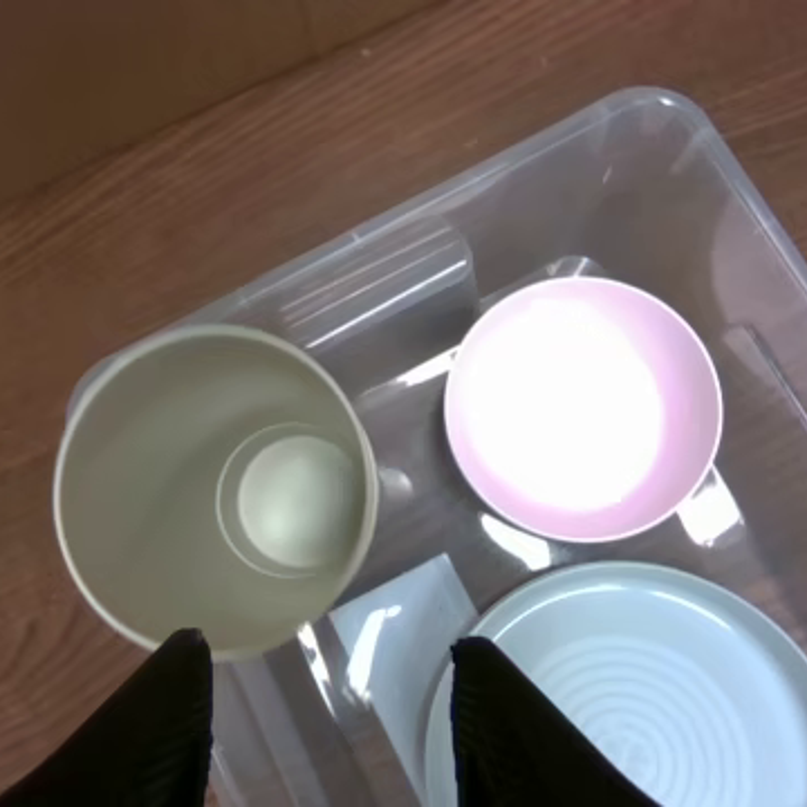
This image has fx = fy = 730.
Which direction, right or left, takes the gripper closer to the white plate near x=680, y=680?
right

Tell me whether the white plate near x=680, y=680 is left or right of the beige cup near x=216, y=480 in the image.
right

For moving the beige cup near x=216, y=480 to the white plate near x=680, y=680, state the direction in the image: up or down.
down

